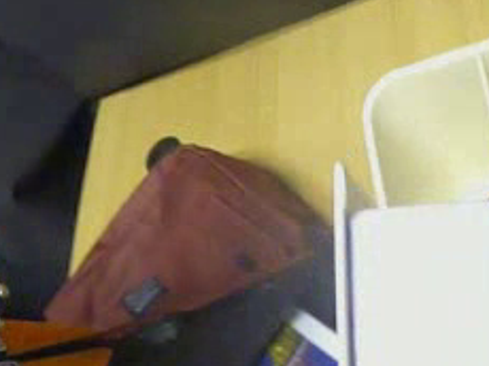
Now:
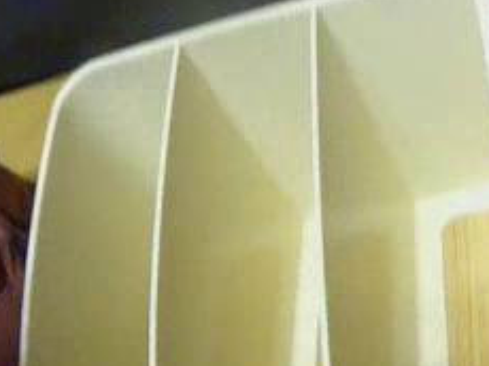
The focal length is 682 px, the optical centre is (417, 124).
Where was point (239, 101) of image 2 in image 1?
out of view
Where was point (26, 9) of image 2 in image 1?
[197, 3]
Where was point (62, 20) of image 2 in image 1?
[235, 8]
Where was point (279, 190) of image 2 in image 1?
out of view
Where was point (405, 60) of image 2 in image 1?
out of view
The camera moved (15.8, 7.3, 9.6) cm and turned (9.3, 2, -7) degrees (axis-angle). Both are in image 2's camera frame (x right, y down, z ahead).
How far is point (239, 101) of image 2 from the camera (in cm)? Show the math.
In image 1: out of view, so can't triangulate
Depth by eye ≈ 38.3 cm
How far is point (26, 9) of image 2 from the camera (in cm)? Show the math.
In image 1: (197, 3)
Lens distortion: too large to triangulate
Depth by eye ≈ 62.3 cm
